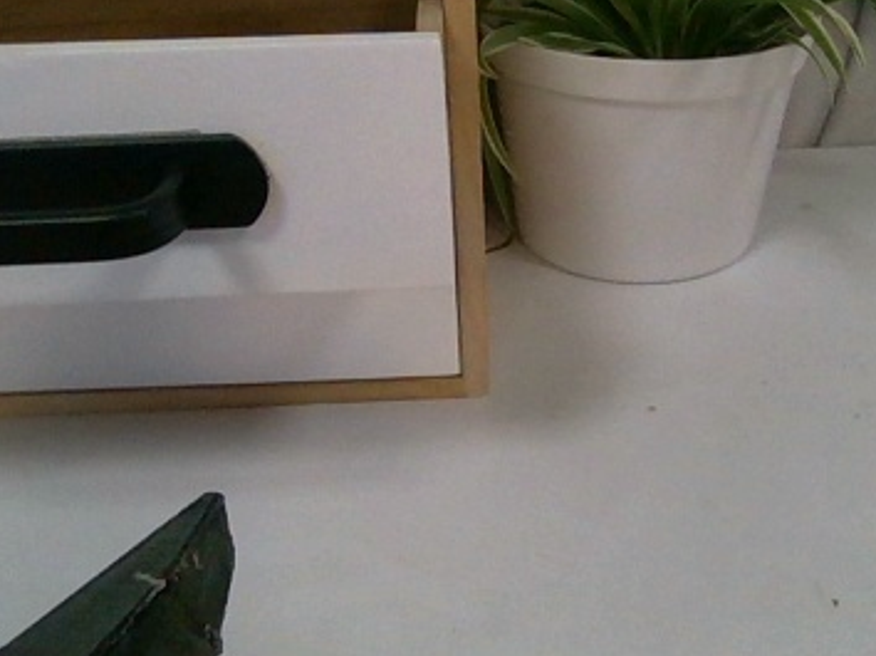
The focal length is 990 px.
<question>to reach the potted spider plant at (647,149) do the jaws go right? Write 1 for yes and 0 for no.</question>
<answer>1</answer>
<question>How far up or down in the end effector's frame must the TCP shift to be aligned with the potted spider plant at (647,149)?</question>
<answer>down by 11.4 centimetres</answer>
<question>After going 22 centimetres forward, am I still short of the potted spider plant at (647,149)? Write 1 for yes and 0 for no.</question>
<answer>1</answer>
